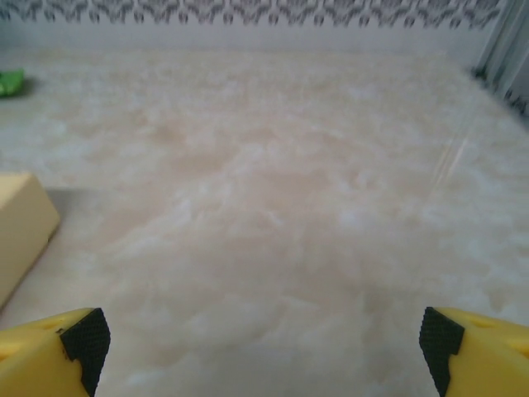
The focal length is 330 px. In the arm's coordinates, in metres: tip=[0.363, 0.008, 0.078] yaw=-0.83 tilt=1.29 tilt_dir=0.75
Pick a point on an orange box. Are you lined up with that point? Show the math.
Orange box: pixel (21, 231)
Where the gripper would land, going straight down: below the image
Gap right in the image ~ -0.137 m
Gap up in the image ~ 0.077 m
Image right, in the arm's axes = (cos(yaw), sin(yaw)) = (cos(-0.83), sin(-0.83)) = (0.675, -0.738)
Image up, in the arm's axes = (-sin(yaw), cos(yaw)) = (0.738, 0.675)
Move = gap right * image right + gap up * image up = -0.137 * (0.675, -0.738) + 0.077 * (0.738, 0.675) = (-0.036, 0.153) m
New position = tip + move = (0.363, 0.008) + (-0.036, 0.153) = (0.327, 0.161) m
Length of the move = sqrt((-0.036)**2 + 0.153**2) = 0.157 m
Lined up (within 0.02 m)? 0.157 >= 0.02, so no
